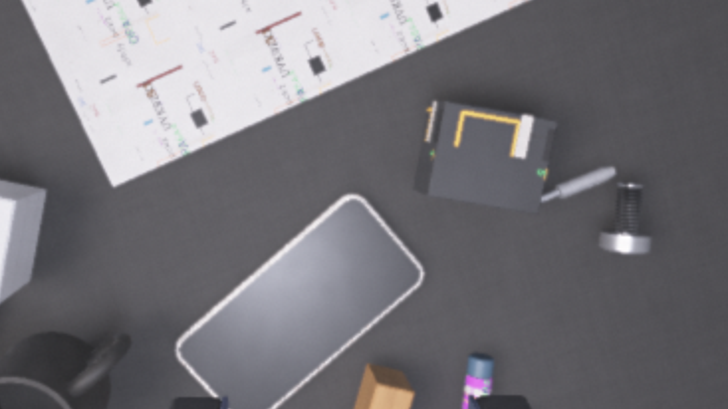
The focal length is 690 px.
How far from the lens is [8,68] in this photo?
16.19 inches

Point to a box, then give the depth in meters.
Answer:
[485, 155], 0.425 meters

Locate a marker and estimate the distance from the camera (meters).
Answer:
[475, 384], 0.470 meters

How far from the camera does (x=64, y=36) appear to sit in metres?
0.414

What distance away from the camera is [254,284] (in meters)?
0.445

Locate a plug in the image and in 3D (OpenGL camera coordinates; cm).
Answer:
[580, 183], at (13.9, 1.4, -47.0)

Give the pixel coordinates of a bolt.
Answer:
(627,223)

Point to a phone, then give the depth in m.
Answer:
(300, 310), 0.452 m

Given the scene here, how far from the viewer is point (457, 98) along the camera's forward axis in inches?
18.07

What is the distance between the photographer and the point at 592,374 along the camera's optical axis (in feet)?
1.637
